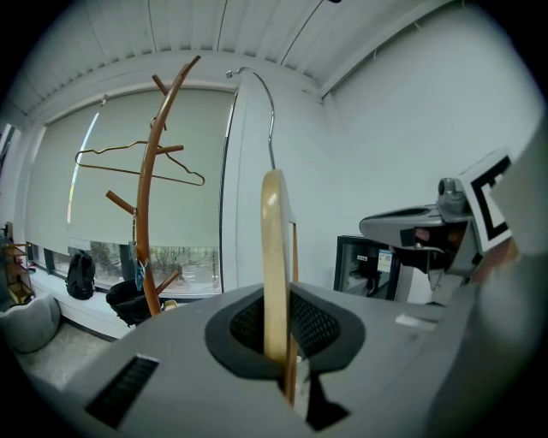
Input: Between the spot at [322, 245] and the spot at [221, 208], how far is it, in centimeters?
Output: 91.5 cm
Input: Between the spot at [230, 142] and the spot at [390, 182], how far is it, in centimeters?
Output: 121.8 cm
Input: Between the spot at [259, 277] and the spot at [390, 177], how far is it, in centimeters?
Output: 123.2 cm
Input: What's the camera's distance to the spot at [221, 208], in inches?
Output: 38.4 in
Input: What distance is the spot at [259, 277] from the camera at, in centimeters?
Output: 91.1 cm
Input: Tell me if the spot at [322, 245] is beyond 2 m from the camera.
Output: nope
